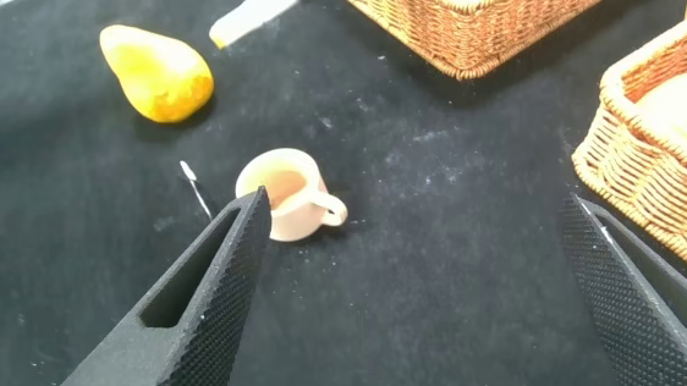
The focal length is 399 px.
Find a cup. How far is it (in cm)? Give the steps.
Location: (284, 194)
Edge pixels: (260, 155), (313, 233)
Apparent size = sqrt((313 - 260)^2 + (233 - 155)^2) = 94 px
Actual size ≈ 6.5 cm
Depth = focal length * actual size / apparent size = 399 * 6.5 / 94 = 27.6 cm
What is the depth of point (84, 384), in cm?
6.6
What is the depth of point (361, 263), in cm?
26.2
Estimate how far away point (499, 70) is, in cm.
33.8
